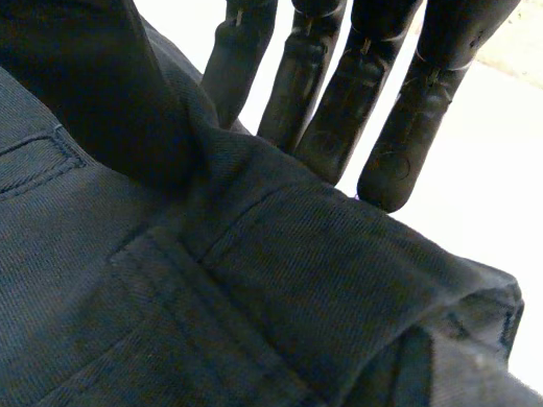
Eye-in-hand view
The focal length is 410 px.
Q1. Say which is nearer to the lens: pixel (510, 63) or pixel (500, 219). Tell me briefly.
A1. Pixel (500, 219) is the nearer one.

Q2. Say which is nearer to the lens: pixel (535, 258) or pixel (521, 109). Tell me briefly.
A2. Pixel (535, 258) is the nearer one.

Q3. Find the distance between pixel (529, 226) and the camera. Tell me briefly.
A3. 381 mm.

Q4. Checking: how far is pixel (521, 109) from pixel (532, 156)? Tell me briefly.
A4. They're about 77 mm apart.

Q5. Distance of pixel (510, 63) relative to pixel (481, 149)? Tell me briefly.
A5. Roughly 188 mm in a straight line.

